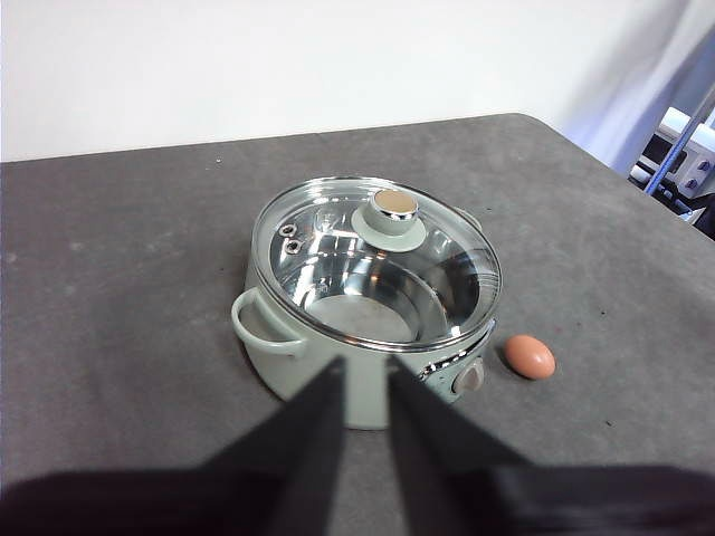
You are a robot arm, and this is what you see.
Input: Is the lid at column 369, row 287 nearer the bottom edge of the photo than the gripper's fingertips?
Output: no
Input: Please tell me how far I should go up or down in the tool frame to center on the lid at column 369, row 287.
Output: 15cm down
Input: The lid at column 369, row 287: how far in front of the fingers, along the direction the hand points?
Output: 42cm
